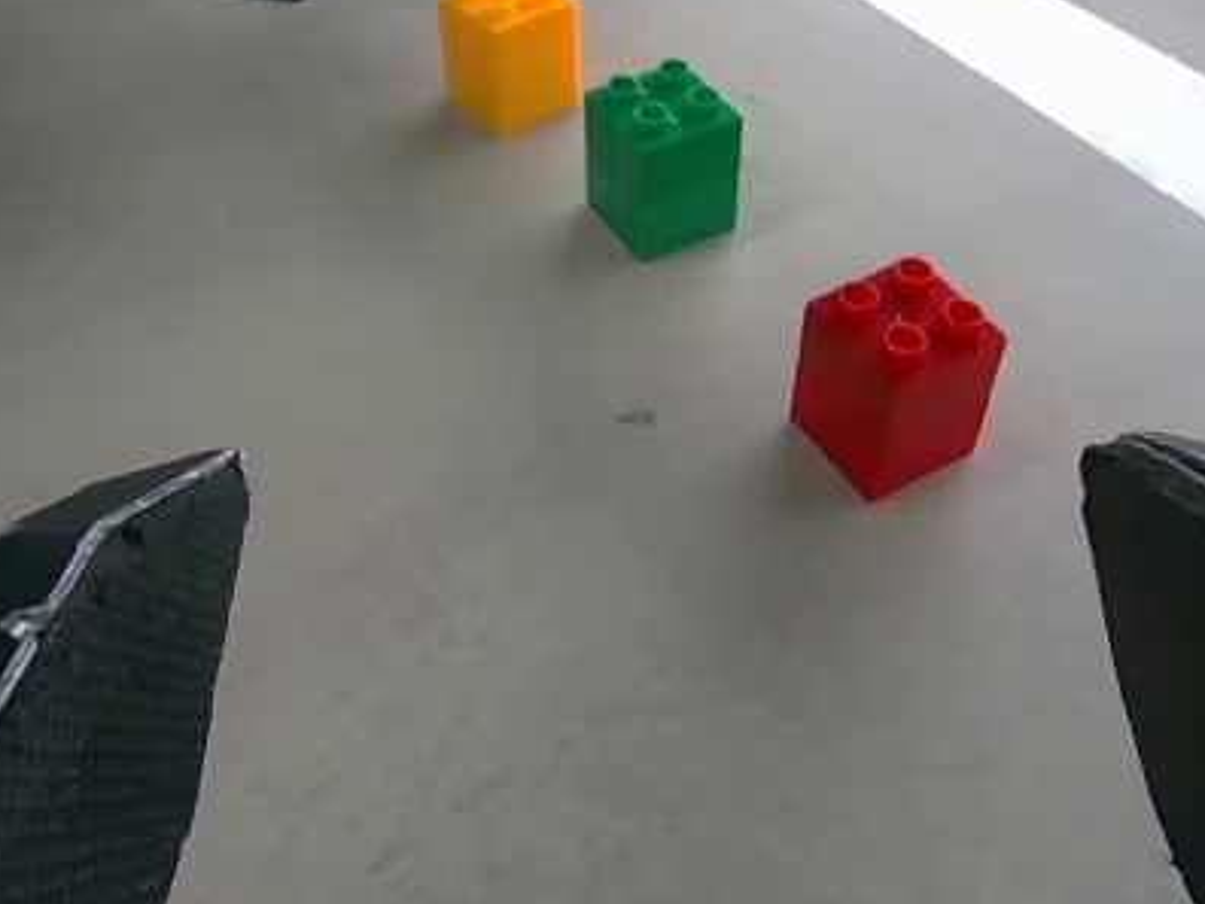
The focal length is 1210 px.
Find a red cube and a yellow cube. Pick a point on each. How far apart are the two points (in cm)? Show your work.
Red cube: at (899, 351), depth ≈ 23.5 cm
Yellow cube: at (512, 59), depth ≈ 34.7 cm
Difference across the image ≈ 11.7 cm
Depth difference = 34.7 - 23.5 = 11.2 cm
Total distance = sqrt(difference across the image^2 + depth difference^2) = sqrt(11.7^2 + 11.2^2) = 16.2 cm
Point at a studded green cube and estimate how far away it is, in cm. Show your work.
Pixel: (661, 135)
Opposite edges: (661, 65), (668, 251)
Apparent size = sqrt((668 - 661)^2 + (251 - 65)^2) = 186 px
Real size ≈ 4.8 cm
Distance = focal length * real size / apparent size = 1210 * 4.8 / 186 = 31.2 cm
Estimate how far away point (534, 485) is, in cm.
26.3
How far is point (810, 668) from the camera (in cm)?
22.6
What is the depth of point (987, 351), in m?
0.25
